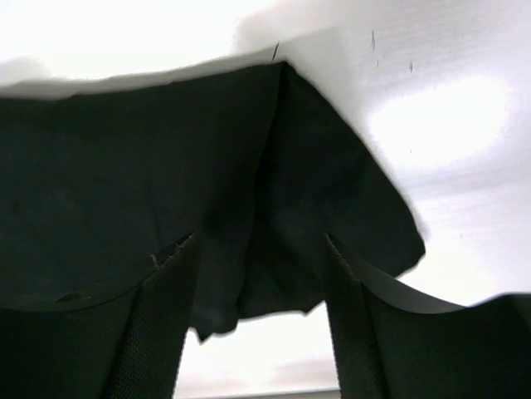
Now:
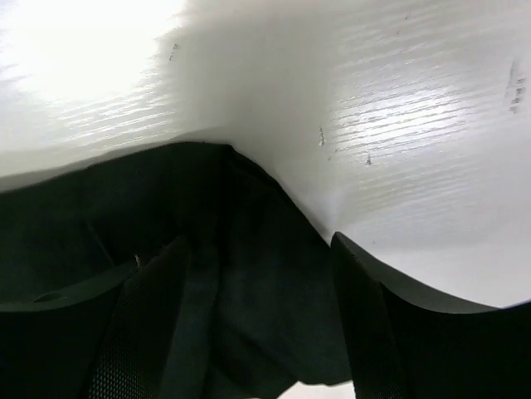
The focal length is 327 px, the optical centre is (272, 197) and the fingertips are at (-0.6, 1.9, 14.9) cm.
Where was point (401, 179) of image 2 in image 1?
[439, 85]
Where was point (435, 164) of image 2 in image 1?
[472, 70]
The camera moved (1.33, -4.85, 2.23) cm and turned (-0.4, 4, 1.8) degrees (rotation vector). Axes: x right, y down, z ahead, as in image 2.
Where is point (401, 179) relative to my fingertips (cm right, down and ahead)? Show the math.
Same point in image 1: (439, 85)
Lens distortion: small
Without the rotation = (439, 85) rotated by (0.4, -4, -1.8) degrees = (408, 81)
Parallax in y = 81 - 179 = -98 px
Pixels from centre = 81 - 197 = -116 px
Depth = (focal length * move down - pixels from centre * move ahead) / parallax = (327 * (-4.85) - (-116) * 2.23) / (-98) = (-1585.95 - (-258.68)) / (-98) = -1327.27 / (-98) = 13.5 cm
Right of the camera = (x - centre x) * depth / focal length = (401 - 272) * 13.5 / 327 = 5.3 cm
Down from the camera = (y - centre y) * depth / focal length = (179 - 197) * 13.5 / 327 = -0.7 cm
Offset = (right, down, depth) - fingertips = (5.3, -0.7, 13.5) - (-0.6, 1.9, 14.9) = (5.9, -2.6, -1.4) cm
Would closing now pinch that exact spot? no
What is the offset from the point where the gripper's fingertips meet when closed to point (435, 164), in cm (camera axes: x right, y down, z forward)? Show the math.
Same point in image 1: (472, 70)
Lens distortion: small
Without the rotation = (472, 70) rotated by (0.4, -4, -1.8) degrees = (438, 67)
Parallax in y = 67 - 164 = -97 px
Pixels from centre = 67 - 197 = -130 px
Depth = (focal length * move down - pixels from centre * move ahead) / parallax = (327 * (-4.85) - (-130) * 2.23) / (-97) = (-1585.95 - (-289.9)) / (-97) = -1296.05 / (-97) = 13.4 cm
Right of the camera = (x - centre x) * depth / focal length = (435 - 272) * 13.4 / 327 = 6.7 cm
Down from the camera = (y - centre y) * depth / focal length = (164 - 197) * 13.4 / 327 = -1.4 cm
Offset = (right, down, depth) - fingertips = (6.7, -1.4, 13.4) - (-0.6, 1.9, 14.9) = (7.3, -3.3, -1.5) cm
Would closing now pinch that exact spot? no
